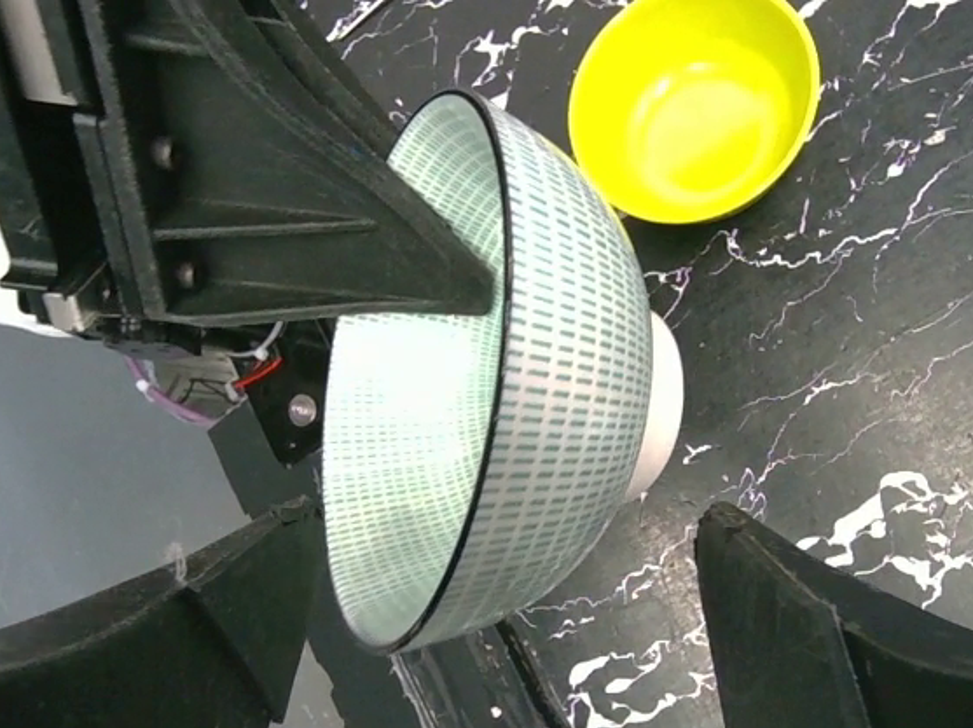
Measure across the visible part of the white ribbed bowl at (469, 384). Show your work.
Real size ~ 8.9 cm
Edges: (456, 635), (524, 126)
Size in pixels = sqrt((524 - 456)**2 + (635 - 126)**2) = 514 px
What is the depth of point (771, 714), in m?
0.101
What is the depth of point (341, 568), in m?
0.176
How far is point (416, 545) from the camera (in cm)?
17.6
